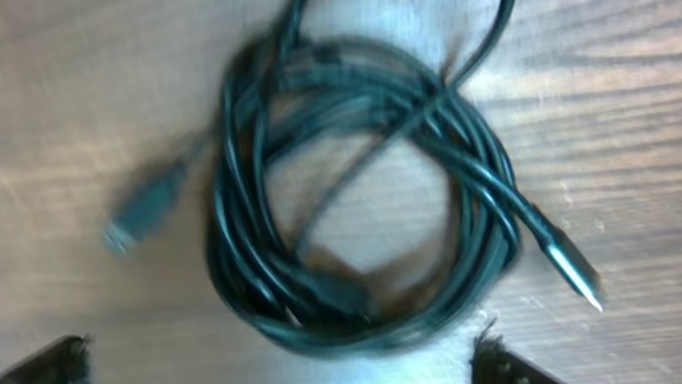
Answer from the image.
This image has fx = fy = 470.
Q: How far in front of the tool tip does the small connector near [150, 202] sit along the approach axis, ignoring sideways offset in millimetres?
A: About 98 millimetres
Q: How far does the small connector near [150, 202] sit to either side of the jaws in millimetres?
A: 54 millimetres left
